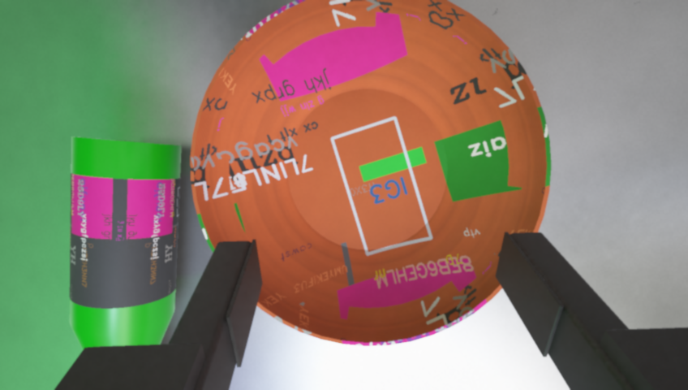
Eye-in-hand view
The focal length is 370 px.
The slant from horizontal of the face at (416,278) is 40°.
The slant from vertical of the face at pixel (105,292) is 72°.
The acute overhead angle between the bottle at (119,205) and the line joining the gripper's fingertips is 83°.
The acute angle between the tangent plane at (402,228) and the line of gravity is 90°.
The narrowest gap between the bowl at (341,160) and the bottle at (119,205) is 18 millimetres.
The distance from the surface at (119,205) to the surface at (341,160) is 94 millimetres.
